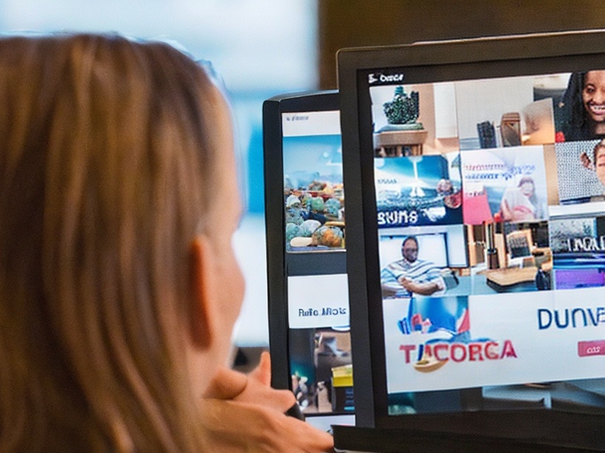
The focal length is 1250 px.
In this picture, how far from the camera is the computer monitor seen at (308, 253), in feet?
It's 4.1 feet away.
